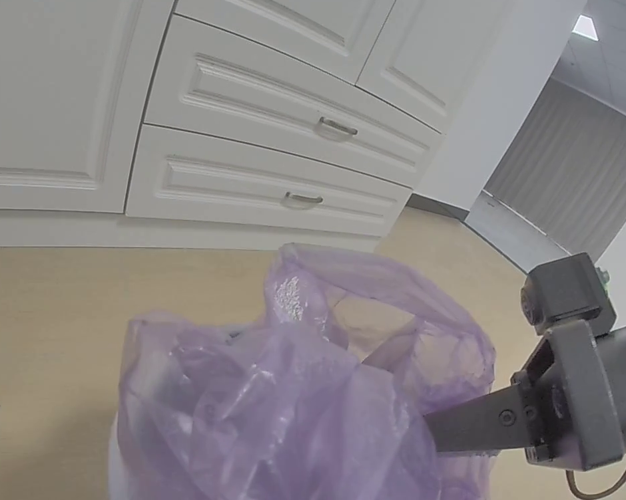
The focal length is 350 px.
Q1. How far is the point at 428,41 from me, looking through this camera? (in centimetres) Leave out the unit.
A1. 73.6

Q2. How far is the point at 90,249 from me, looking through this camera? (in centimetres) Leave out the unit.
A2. 60.3

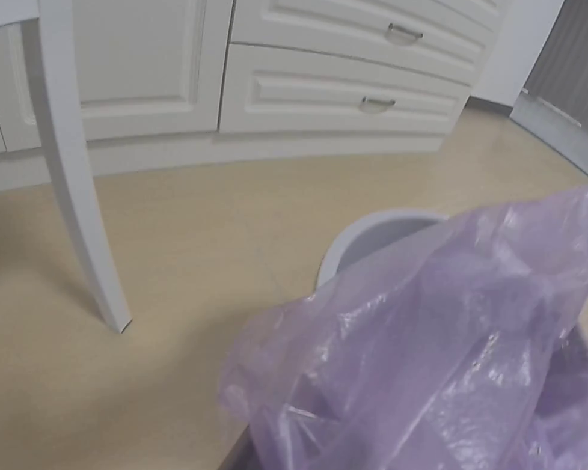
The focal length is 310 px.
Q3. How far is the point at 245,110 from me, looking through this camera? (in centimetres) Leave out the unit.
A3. 59.8

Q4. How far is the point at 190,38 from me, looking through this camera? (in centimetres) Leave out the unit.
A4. 45.1

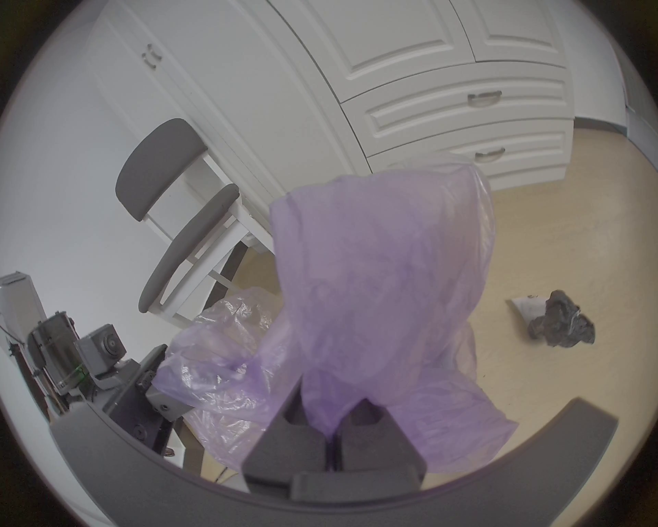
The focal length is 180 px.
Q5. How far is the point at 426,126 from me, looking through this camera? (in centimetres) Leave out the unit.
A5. 38.3

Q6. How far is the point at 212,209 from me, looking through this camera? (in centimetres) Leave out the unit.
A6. 31.1

